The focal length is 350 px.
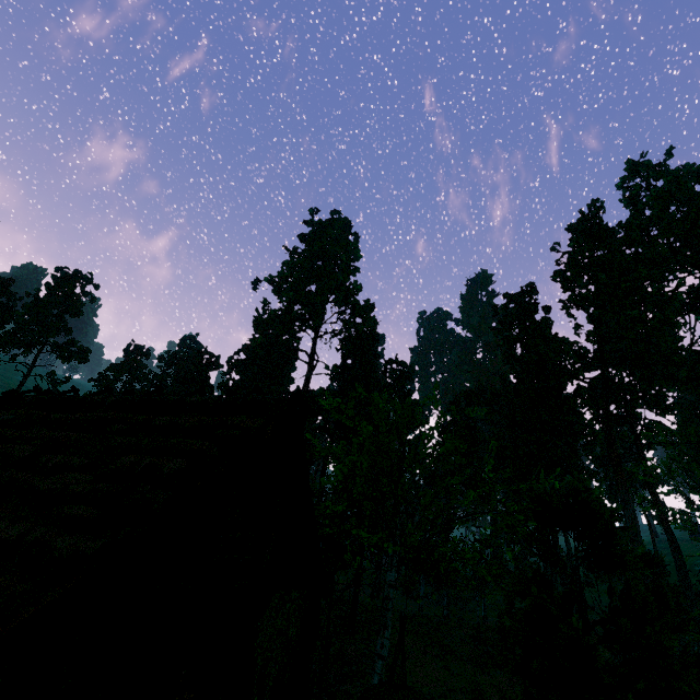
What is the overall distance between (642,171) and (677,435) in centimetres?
3499

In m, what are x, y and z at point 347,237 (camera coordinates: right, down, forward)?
(-0.42, -17.31, 54.03)

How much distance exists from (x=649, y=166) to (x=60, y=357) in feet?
263

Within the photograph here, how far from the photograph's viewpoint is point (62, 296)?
49594mm

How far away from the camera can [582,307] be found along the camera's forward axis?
1455 inches

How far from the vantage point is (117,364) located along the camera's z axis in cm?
5553

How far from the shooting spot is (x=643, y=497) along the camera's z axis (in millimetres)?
32000

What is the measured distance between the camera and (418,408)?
1274 centimetres

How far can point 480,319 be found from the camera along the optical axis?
79.5m

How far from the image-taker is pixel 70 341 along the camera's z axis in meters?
49.5

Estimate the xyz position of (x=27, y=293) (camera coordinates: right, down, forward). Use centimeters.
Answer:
(-4521, -791, 4912)

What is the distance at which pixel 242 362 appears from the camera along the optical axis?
54.1m

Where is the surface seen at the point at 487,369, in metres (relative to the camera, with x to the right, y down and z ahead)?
(27.99, 3.90, 71.38)

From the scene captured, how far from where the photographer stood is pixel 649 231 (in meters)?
46.6
